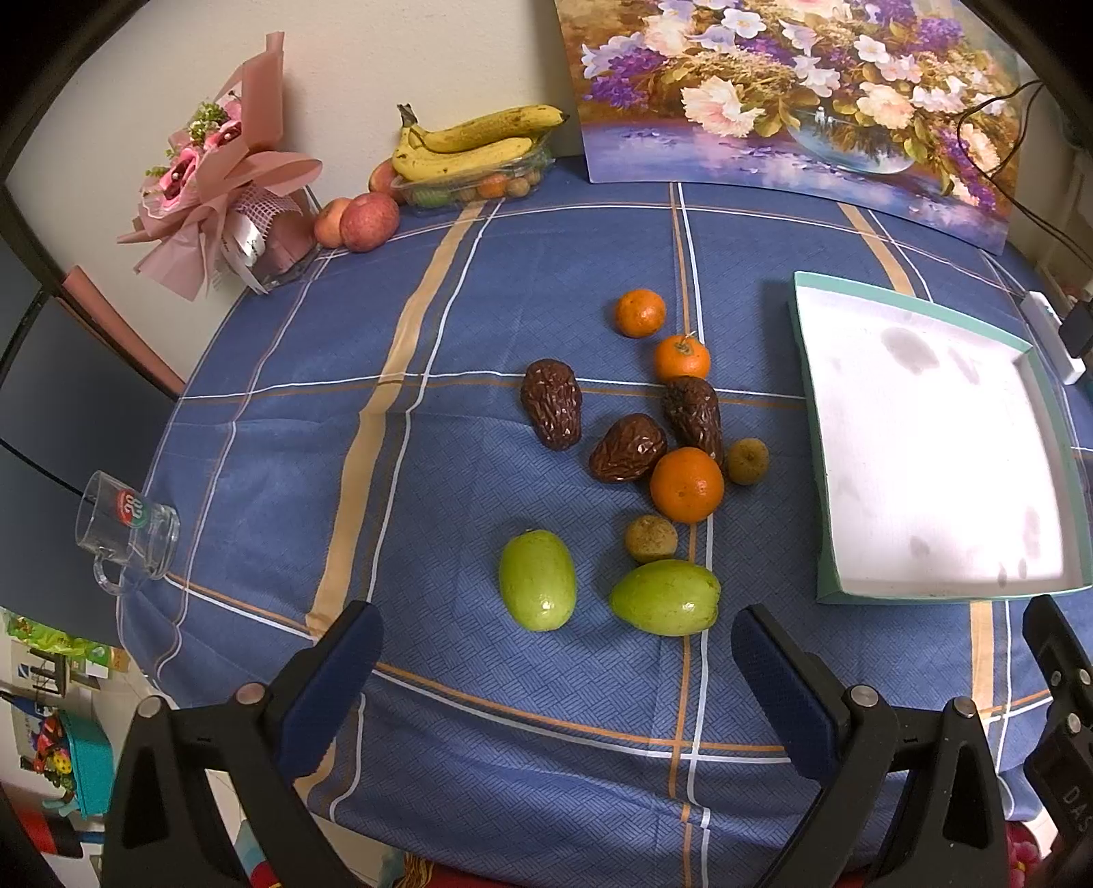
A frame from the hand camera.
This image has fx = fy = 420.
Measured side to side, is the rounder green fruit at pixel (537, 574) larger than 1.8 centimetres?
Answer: yes
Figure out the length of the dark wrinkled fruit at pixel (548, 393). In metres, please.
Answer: 0.056 metres
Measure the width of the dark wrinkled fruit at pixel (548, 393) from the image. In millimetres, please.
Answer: 33 millimetres
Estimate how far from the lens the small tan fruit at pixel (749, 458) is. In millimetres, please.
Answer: 205 millimetres
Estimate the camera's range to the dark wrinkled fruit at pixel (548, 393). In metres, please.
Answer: 0.238 metres
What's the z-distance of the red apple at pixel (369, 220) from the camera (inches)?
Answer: 14.5 inches
